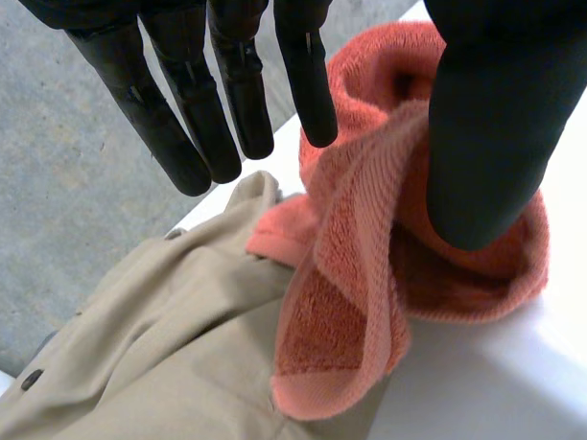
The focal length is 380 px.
What is the depth value of the beige buttoned garment located at x=155, y=341? Round it.
=> 18 centimetres
Measure how much further back point x=125, y=136 is relative to point x=144, y=349. Round it.
=> 35 centimetres
What's the distance to point x=259, y=209 from the camera position? Round it.
=> 29 centimetres
What's the distance from my viewpoint to point x=44, y=417? Round it.
=> 20 centimetres
What distance is point x=38, y=63 from the camera at? Round it.
=> 47 centimetres
Estimate the camera's range to point x=146, y=267. Round it.
=> 24 centimetres
Please report the distance between the lens and point x=49, y=104. Round it.
=> 49 centimetres
Report the point-to-point distance between point x=259, y=209 and the beige buttoned garment located at x=155, y=341. Round it.
=> 13 centimetres
